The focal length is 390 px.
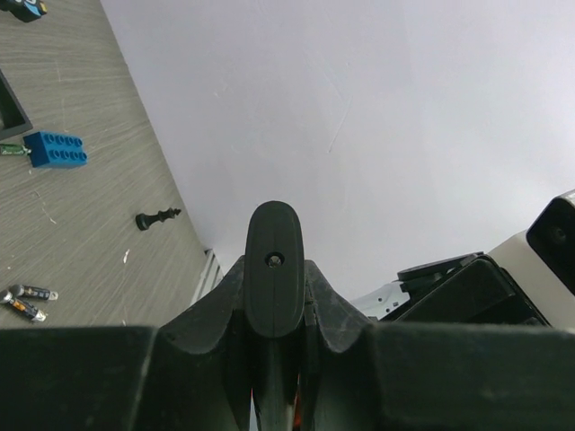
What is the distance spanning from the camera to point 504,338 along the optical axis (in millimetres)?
34

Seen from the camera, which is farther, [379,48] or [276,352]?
[379,48]

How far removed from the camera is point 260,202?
80.5 centimetres

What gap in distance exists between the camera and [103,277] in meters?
0.437

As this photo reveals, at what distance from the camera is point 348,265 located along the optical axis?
2.836ft

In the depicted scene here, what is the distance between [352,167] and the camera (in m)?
0.789

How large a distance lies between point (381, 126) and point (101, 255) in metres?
0.557

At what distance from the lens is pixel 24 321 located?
31.2 cm

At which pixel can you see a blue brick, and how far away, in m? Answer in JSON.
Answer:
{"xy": [56, 148], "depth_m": 0.380}

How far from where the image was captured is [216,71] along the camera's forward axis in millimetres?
714

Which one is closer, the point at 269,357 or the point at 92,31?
the point at 269,357

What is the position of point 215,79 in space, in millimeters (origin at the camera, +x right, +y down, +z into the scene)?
(-134, -253, 718)

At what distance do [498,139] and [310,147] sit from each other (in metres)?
0.379

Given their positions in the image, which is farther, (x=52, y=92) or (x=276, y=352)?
(x=52, y=92)

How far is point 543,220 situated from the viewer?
0.627 ft

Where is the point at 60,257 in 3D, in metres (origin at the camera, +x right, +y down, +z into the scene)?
(-0.223, 0.041, 0.376)

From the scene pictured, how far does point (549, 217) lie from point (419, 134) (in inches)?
24.48

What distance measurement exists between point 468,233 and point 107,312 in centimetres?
73.7
